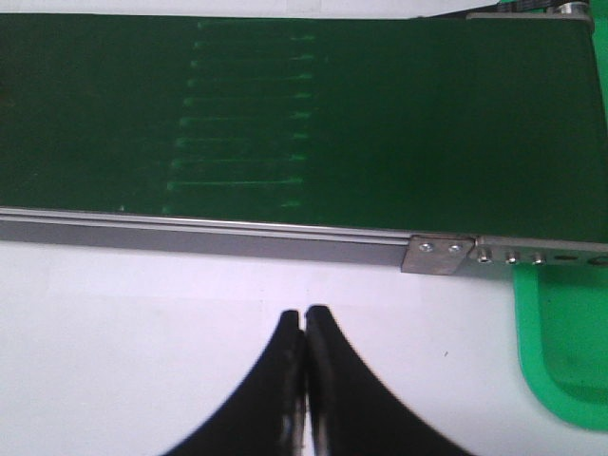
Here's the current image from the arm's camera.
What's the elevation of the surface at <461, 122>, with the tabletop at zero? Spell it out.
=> Seven centimetres.
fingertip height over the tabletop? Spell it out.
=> Twenty centimetres.
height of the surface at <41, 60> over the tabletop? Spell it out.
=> Seven centimetres.
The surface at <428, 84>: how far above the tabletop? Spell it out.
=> Seven centimetres.
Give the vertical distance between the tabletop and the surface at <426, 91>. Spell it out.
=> Seven centimetres.
